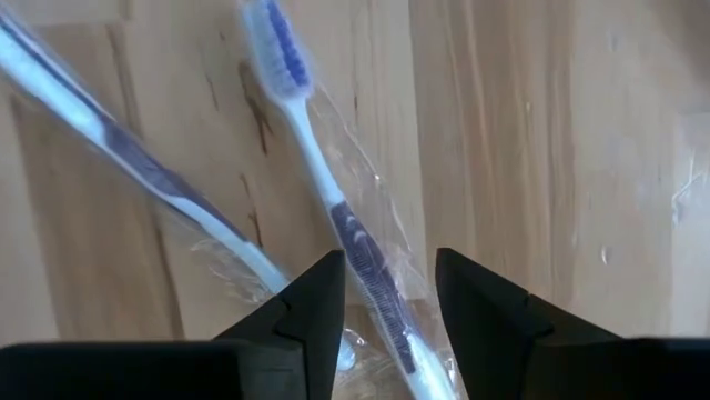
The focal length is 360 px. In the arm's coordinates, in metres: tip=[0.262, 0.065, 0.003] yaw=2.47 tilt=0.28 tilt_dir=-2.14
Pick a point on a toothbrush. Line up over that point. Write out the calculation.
Toothbrush: at (277, 60)
Going straight down, the gripper lands at: (394, 250)
Offset right in the image ≈ -0.038 m
Offset up in the image ≈ 0.062 m
Image right, in the arm's axes = (cos(yaw), sin(yaw)) = (cos(2.47), sin(2.47)) = (-0.783, 0.622)
Image up, in the arm's axes = (-sin(yaw), cos(yaw)) = (-0.622, -0.783)
Move = offset right · image right + offset up · image up = -0.038 · (-0.783, 0.622) + 0.062 · (-0.622, -0.783) = (-0.009, -0.072) m
Goal = tip + move = (0.262, 0.065) + (-0.009, -0.072) = (0.253, -0.007) m
Distance to move = √((-0.009)² + (-0.072)²) = 0.073 m
Lined up before moving (within 0.02 m)? 0.073 ≥ 0.02, so no
